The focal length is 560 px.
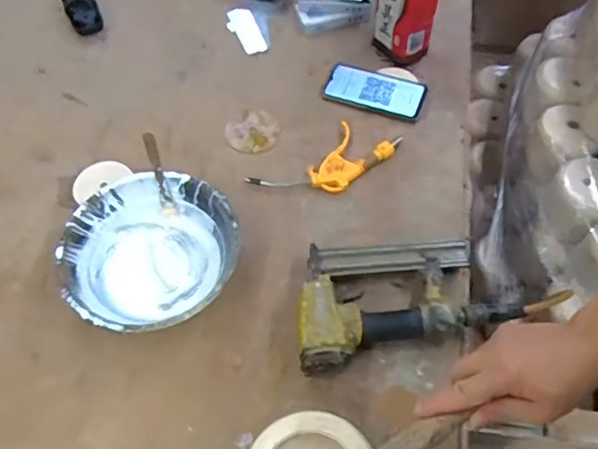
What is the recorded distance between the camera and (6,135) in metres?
0.84

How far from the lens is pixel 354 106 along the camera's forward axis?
2.826 ft

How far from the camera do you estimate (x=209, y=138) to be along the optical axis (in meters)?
0.84

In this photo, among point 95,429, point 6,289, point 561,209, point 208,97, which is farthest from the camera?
point 561,209

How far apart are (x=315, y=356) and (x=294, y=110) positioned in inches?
15.73

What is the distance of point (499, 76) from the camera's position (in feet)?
4.53

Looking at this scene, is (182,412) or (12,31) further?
(12,31)

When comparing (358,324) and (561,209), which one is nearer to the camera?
(358,324)

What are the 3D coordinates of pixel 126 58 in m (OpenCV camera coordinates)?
(-0.270, -0.260, 0.898)

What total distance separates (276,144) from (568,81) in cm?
63.7

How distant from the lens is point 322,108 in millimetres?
870

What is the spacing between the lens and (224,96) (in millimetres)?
881

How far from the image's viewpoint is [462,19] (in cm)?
97.8

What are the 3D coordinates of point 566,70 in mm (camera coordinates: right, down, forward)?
(531, -304, 1081)

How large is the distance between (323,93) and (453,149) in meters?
0.22

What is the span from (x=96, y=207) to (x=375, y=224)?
0.37 meters

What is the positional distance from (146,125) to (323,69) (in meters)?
0.29

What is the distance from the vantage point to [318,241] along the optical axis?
77.5 centimetres

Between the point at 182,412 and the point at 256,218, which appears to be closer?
the point at 182,412

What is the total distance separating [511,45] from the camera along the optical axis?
65.77 inches

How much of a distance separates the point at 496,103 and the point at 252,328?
3.058ft

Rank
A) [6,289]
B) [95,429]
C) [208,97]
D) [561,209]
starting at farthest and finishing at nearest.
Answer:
[561,209]
[208,97]
[6,289]
[95,429]

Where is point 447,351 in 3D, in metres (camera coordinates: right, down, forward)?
(0.182, 0.155, 0.679)
